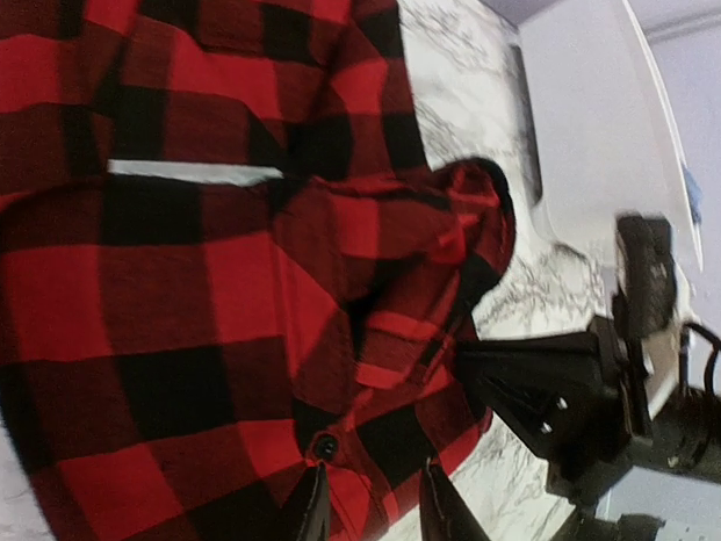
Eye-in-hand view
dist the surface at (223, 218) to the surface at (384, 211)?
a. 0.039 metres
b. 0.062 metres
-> b
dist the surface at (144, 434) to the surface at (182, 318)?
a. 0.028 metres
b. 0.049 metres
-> b
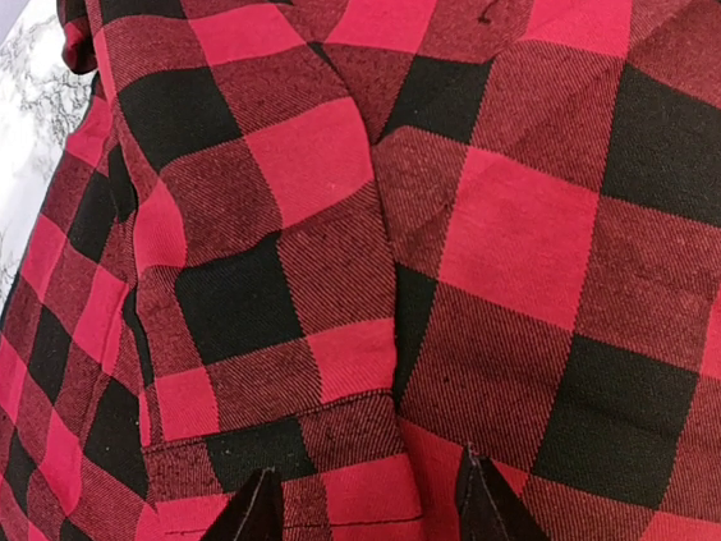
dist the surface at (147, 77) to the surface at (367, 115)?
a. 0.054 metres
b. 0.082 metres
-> b
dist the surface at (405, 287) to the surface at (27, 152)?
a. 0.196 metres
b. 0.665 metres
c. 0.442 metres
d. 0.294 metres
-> d
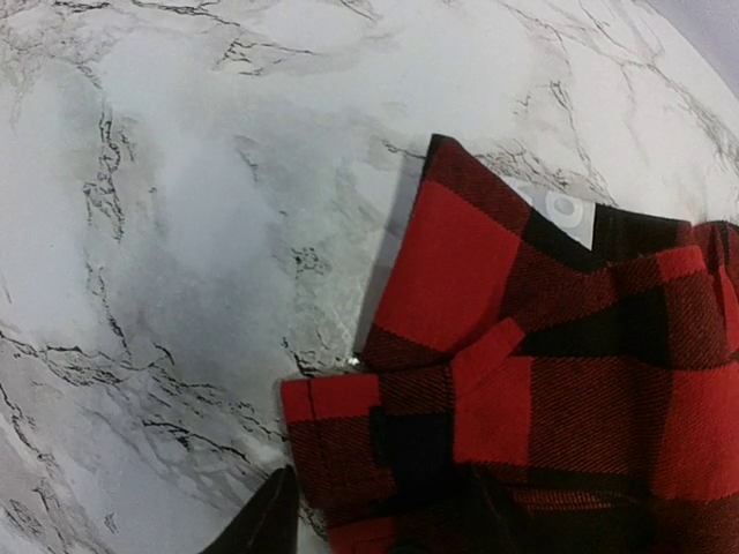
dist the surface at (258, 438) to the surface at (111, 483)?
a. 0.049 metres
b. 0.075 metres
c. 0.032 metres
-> a
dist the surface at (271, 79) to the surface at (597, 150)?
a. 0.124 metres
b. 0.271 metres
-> a
